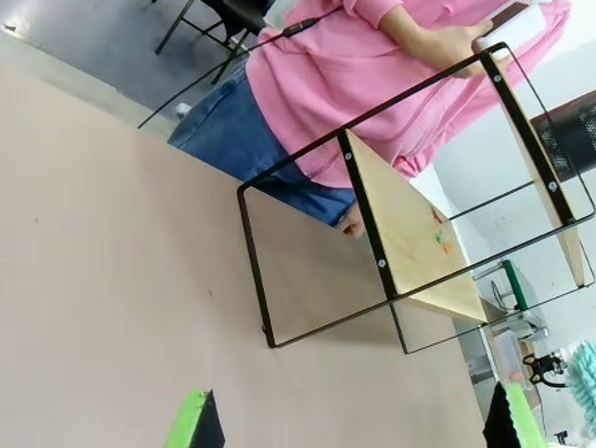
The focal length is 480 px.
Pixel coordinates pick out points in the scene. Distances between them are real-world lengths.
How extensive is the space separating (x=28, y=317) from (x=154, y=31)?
5.955 feet

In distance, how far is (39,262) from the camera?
32.4 centimetres

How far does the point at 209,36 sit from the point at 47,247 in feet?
6.931

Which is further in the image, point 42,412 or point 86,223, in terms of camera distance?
point 86,223

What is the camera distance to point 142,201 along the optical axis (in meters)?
0.459

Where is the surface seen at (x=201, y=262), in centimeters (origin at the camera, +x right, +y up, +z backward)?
(-9.9, -3.8, -48.9)

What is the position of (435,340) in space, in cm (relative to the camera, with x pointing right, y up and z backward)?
(30.8, -25.7, -102.8)

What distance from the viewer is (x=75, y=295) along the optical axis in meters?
0.338

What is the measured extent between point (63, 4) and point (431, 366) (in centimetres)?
158.1

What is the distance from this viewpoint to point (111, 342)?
345mm

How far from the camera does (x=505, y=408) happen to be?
11.2 centimetres

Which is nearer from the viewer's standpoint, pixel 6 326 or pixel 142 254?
pixel 6 326

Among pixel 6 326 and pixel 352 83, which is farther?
pixel 352 83

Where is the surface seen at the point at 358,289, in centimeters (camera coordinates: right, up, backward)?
(10.1, -10.9, -80.3)

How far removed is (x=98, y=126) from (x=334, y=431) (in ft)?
1.397

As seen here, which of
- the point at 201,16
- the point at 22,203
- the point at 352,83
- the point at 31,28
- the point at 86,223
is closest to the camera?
the point at 22,203

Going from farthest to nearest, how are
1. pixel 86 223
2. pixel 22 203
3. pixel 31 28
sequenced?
pixel 31 28
pixel 86 223
pixel 22 203

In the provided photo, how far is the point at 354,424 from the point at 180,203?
347 mm

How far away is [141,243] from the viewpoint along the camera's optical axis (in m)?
0.429

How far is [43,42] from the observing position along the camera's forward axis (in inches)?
50.06

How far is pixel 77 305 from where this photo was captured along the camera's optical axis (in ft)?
1.098

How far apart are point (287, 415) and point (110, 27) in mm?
1605

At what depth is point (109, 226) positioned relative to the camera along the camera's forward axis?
1.326ft
